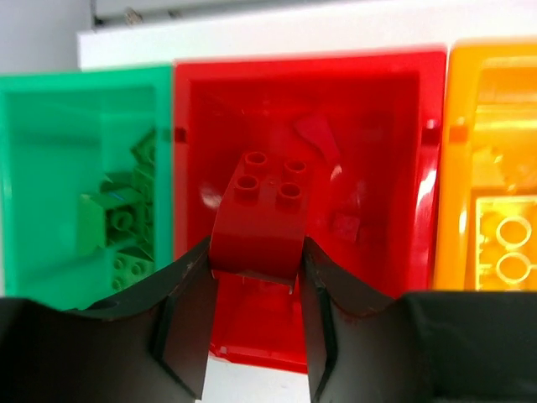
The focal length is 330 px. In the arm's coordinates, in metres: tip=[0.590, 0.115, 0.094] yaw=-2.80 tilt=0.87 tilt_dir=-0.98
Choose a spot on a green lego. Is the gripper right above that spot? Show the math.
Green lego: pixel (109, 214)
Where the gripper would land: (257, 242)
Error right in the image ≈ -0.120 m
Error up in the image ≈ 0.008 m
Image right, in the arm's axes = (cos(yaw), sin(yaw)) = (cos(-2.80), sin(-2.80)) = (-0.942, -0.335)
Image up, in the arm's axes = (-sin(yaw), cos(yaw)) = (0.335, -0.942)
Move = error right · image right + error up · image up = -0.120 · (-0.942, -0.335) + 0.008 · (0.335, -0.942) = (0.116, 0.033) m
Goal = tip + move = (0.590, 0.115) + (0.116, 0.033) = (0.706, 0.148) m
Length of the move = √(0.116² + 0.033²) = 0.121 m
Lined up (within 0.02 m)? 0.121 ≥ 0.02, so no
